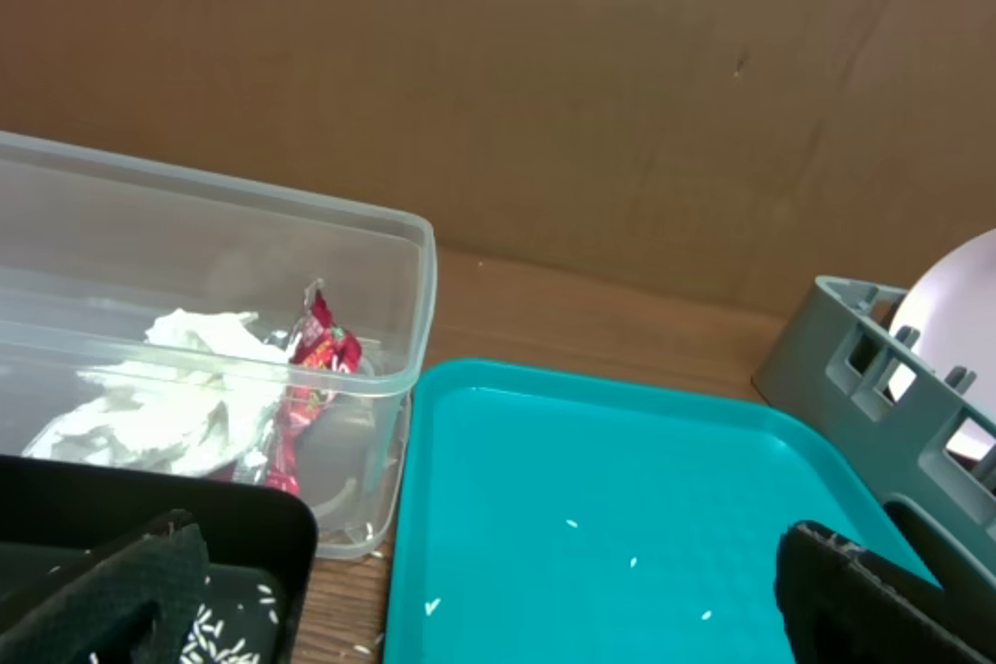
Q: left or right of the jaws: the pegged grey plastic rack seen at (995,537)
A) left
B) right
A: B
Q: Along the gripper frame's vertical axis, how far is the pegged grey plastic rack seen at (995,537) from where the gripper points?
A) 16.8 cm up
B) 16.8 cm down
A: B
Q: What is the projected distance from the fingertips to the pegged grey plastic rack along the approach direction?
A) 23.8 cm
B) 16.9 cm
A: B
